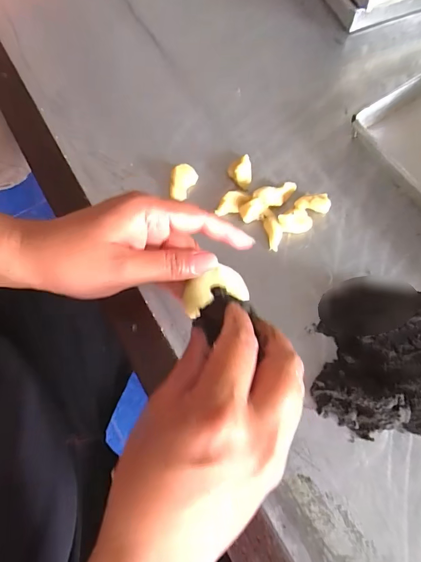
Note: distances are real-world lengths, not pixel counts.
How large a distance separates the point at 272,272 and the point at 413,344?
0.415 feet

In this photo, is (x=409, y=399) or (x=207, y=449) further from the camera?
(x=409, y=399)

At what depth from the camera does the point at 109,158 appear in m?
0.381

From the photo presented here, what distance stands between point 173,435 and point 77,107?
0.366 m

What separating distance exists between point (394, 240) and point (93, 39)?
0.404 m

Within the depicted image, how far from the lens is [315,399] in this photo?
12.05 inches

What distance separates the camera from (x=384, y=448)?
0.294m

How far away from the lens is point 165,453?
0.182 meters

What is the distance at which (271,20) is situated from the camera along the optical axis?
0.458 metres

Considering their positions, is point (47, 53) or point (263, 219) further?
point (47, 53)

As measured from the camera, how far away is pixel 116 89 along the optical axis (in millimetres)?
416

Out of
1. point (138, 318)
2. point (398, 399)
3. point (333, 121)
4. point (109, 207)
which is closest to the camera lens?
point (109, 207)

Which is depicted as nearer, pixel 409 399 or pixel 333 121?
pixel 409 399

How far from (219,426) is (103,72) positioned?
407 millimetres

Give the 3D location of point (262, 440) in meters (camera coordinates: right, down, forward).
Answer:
(0.025, 0.076, 0.182)

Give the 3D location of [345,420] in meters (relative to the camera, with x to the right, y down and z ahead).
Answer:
(0.106, 0.109, 0.298)

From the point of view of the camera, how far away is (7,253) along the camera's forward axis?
24.3cm

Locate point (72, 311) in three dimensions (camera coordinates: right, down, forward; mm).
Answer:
(-152, 34, 420)

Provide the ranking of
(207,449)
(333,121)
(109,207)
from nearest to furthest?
(207,449), (109,207), (333,121)

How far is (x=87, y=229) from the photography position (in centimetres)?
24.0

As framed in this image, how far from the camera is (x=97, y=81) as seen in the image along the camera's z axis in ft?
1.379

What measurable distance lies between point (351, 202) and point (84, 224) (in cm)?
25.7

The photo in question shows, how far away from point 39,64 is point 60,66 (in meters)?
0.023
